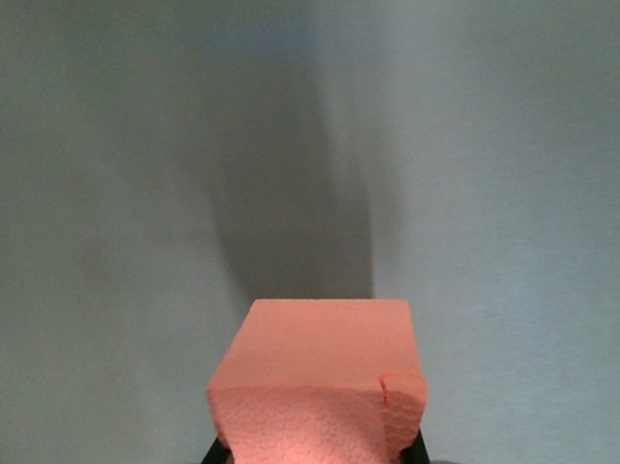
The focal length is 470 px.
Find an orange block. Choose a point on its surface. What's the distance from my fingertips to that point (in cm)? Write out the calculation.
Where the fingertips would meet: at (322, 436), depth ≈ 16.4 cm
Orange block: at (317, 388), depth ≈ 11.8 cm
Ahead = object depth − fingertip depth = 11.8 − 16.4 = -4.6 cm
Right of the fingertips ≈ 0.2 cm
Down from the fingertips ≈ -2.9 cm
Straight-line distance = √(ahead² + right² + down²) = √((-4.6)² + 0.2² + (-2.9)²) = 5.4 cm
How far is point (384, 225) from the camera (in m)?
0.23
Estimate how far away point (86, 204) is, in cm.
24.2
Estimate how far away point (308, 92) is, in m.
0.22
